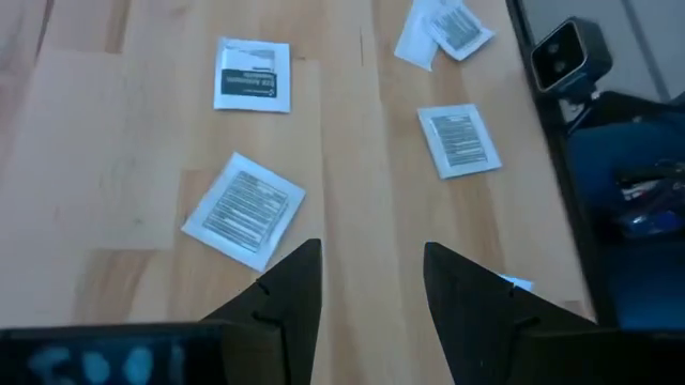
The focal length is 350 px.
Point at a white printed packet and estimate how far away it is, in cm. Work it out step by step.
Position in the image: (243, 214)
Edges: (221, 251), (267, 169)
Apparent span = √((267 − 221)² + (251 − 169)²) = 94 px
Real span ≈ 5.7 cm
Distance from the camera = focal length × real span / apparent span = 350 × 5.7 / 94 = 21.2 cm
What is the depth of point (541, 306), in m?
0.066
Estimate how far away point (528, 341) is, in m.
0.056
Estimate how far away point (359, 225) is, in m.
0.222
